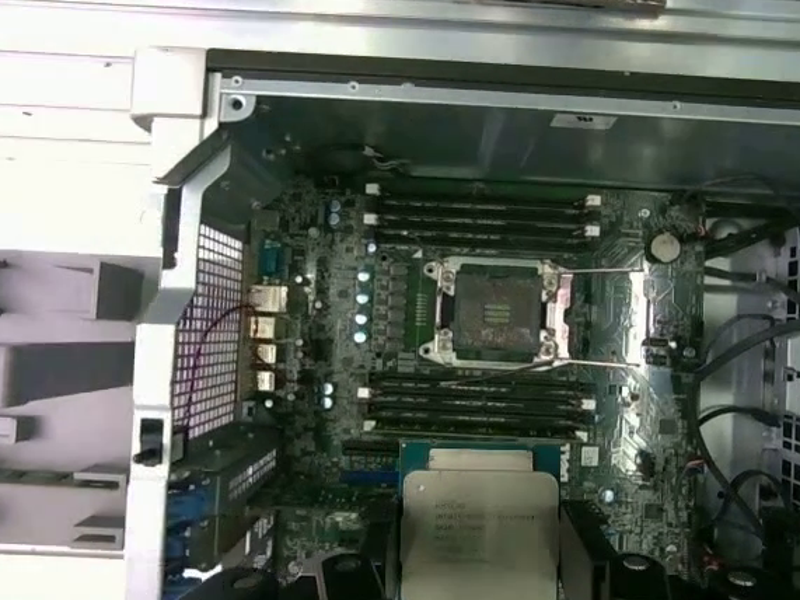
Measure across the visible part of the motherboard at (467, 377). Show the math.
Real span ≈ 28.9 cm
Opposite edges: (244, 377), (670, 377)
Apparent span = 670 - 244 = 426 px
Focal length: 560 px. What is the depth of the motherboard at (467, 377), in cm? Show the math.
Depth = focal length × real span / apparent span = 560 × 28.9 / 426 = 38.0 cm
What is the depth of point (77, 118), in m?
0.40
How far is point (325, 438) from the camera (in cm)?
38.0
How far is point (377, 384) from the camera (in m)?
0.38
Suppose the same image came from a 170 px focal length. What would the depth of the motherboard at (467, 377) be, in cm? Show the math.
Depth = focal length × real span / apparent span = 170 × 28.9 / 426 = 11.5 cm
